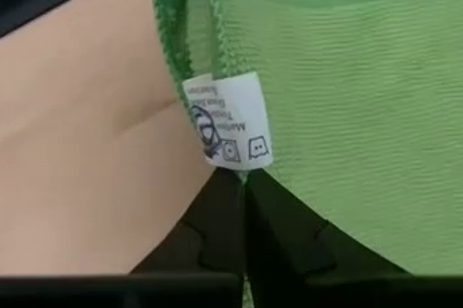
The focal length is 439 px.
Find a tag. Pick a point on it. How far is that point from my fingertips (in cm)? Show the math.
Where the fingertips would meet: at (246, 184), depth ≈ 10.9 cm
Tag: at (229, 120), depth ≈ 10.1 cm
Forward = object depth - fingertip depth = 10.1 - 10.9 = -0.8 cm
Right of the fingertips ≈ -0.5 cm
Down from the fingertips ≈ -1.6 cm
Straight-line distance = √(forward² + right² + down²) = √((-0.8)² + (-0.5)² + (-1.6)²) = 1.9 cm
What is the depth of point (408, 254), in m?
0.157
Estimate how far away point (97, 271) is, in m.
0.157
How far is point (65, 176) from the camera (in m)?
0.160
